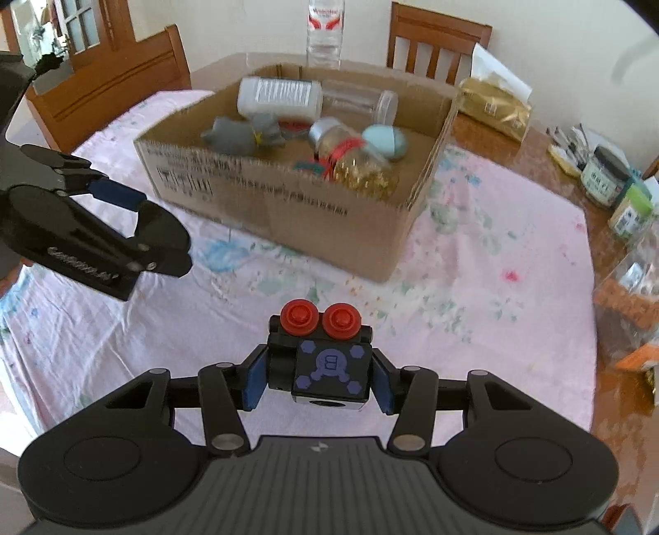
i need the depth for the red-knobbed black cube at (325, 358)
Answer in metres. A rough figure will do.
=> Somewhere near 0.12 m.
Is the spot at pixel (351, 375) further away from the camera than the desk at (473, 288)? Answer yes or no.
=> no
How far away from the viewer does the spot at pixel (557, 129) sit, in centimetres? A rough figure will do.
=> Its depth is about 43 cm.
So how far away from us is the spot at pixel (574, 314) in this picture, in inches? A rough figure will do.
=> About 8 in.
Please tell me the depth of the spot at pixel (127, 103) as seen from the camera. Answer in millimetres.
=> It's roughly 497 mm from the lens.
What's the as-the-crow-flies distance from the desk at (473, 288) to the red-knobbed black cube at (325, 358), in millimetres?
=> approx 163 mm
